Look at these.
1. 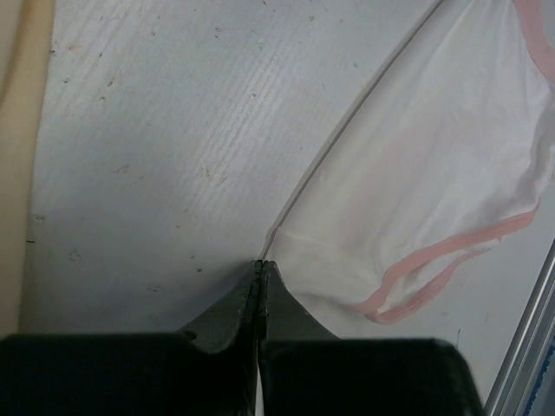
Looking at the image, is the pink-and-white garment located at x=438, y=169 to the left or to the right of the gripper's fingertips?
right
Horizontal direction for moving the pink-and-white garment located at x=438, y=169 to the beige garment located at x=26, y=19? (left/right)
left
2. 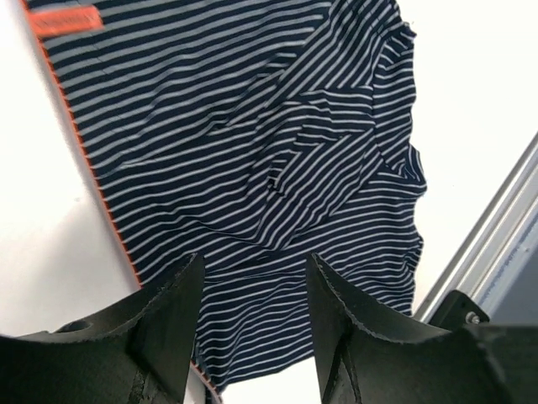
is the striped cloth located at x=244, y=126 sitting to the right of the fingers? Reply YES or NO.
NO.
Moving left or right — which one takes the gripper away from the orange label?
right
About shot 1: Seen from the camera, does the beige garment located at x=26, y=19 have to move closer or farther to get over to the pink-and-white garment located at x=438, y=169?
farther
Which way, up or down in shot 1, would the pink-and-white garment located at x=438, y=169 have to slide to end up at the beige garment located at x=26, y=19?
up
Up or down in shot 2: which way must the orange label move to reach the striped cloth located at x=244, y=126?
down
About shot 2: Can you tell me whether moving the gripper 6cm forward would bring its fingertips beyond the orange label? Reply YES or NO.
NO.
